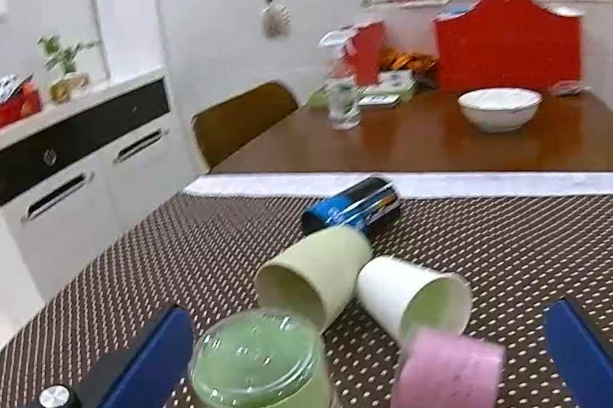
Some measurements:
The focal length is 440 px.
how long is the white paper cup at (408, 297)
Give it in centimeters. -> 10.3
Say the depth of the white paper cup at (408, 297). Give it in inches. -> 12.8
